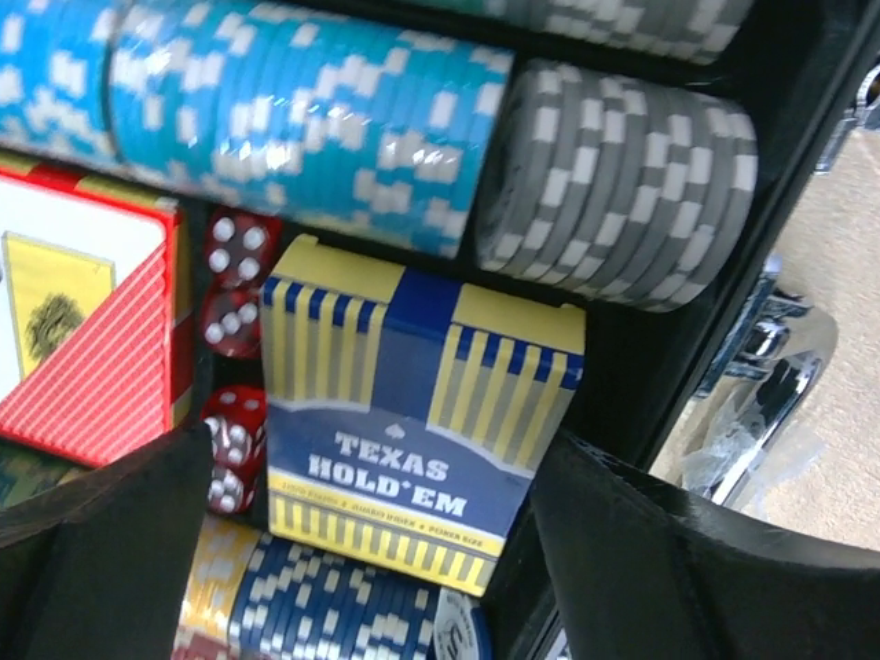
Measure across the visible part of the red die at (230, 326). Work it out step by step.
Physical span ≈ 1.7 cm
Endpoints: (230, 290), (230, 356)
Span in the image = 356 - 290 = 66 px
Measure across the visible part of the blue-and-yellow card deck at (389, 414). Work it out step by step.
Physical span ≈ 6.4 cm
Endpoints: (265, 382), (542, 455)
Span in the image = sqrt((542 - 265)^2 + (455 - 382)^2) = 286 px
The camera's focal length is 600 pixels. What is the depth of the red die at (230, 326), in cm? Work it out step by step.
Distance from the camera = focal length * physical span / span in the image = 600 * 1.7 / 66 = 15.5 cm
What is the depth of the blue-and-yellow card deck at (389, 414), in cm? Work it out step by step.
Distance from the camera = focal length * physical span / span in the image = 600 * 6.4 / 286 = 13.4 cm
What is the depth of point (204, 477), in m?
0.140
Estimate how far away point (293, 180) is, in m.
0.107
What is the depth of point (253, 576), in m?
0.175
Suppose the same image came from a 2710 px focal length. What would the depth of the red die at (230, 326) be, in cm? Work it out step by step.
Distance from the camera = focal length * physical span / span in the image = 2710 * 1.7 / 66 = 69.8 cm
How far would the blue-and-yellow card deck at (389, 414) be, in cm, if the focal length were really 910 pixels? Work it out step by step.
Distance from the camera = focal length * physical span / span in the image = 910 * 6.4 / 286 = 20.4 cm
